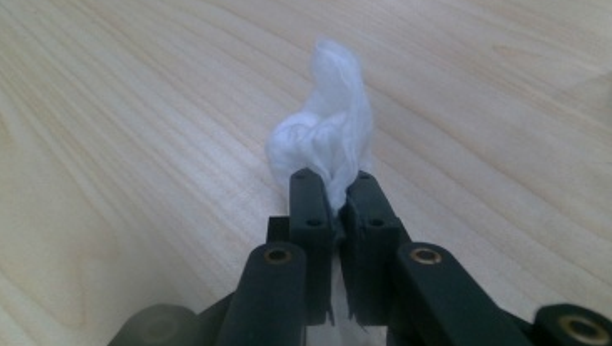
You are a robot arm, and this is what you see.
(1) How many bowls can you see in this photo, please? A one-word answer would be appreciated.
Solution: Zero
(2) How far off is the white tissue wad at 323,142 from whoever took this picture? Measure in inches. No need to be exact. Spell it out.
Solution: Four inches
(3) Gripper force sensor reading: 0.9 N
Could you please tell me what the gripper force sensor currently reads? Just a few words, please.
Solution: It reads 0.9 N.
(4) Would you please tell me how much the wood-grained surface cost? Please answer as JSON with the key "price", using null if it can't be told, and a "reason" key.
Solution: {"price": null, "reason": "The photo does not show what the surface cost."}
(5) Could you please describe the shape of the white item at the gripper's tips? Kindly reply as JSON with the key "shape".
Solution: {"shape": "irregular and crumpled"}
